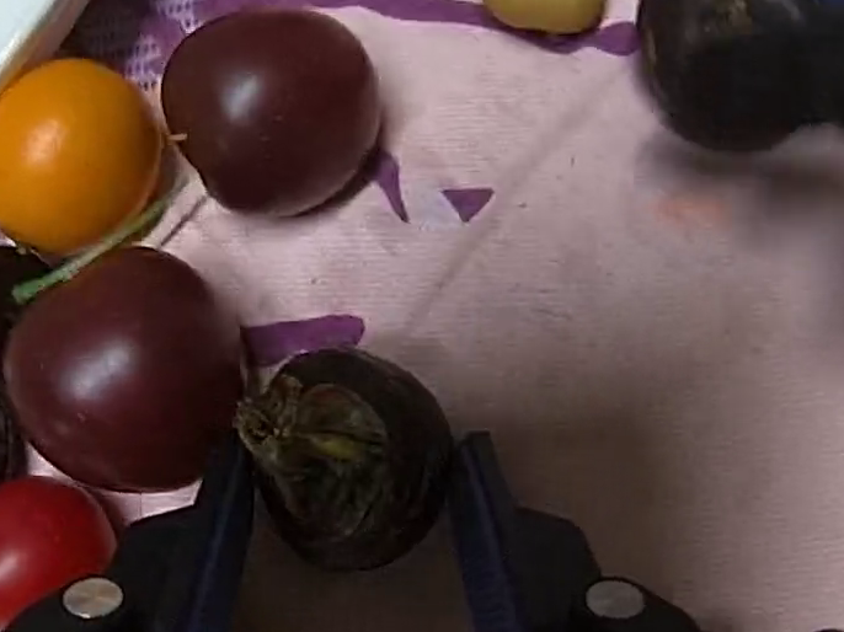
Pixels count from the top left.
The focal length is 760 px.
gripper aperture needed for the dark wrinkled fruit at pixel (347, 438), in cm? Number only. 3.0
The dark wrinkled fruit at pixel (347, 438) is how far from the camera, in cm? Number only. 10.6
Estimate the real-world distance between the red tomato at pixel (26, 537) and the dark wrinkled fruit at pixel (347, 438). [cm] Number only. 5.8
